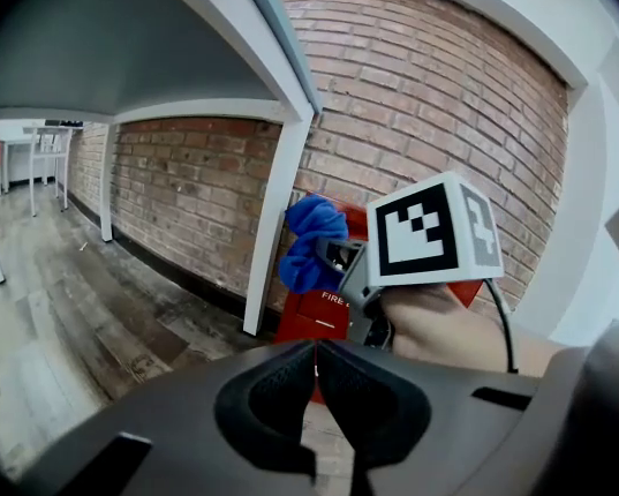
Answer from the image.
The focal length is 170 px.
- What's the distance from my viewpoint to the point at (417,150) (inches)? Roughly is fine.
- 15 inches
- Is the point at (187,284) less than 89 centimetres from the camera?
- yep
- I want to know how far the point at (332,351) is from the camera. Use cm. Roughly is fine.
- 8 centimetres
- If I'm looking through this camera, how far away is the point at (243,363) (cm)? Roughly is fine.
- 6 centimetres
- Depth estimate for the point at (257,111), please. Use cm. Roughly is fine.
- 39 centimetres
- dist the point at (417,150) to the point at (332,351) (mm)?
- 522 millimetres
